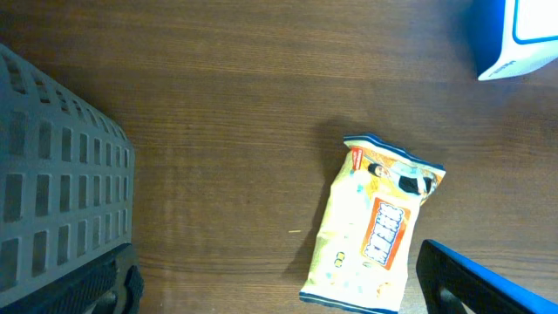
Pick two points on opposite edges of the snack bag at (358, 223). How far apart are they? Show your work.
Physical size ≈ 10.8 cm
Opposite edges: (324, 214), (410, 238)
Size in pixels = √((410 - 324)² + (238 - 214)²) = 89 px
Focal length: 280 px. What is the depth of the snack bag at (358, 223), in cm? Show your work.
Depth = focal length · physical size / size in pixels = 280 · 10.8 / 89 = 34.0 cm
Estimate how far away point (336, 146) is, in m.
0.389
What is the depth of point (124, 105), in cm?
37.8
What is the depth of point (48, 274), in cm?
17.9
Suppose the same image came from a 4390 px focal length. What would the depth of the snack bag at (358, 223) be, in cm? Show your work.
Depth = focal length · physical size / size in pixels = 4390 · 10.8 / 89 = 532.7 cm
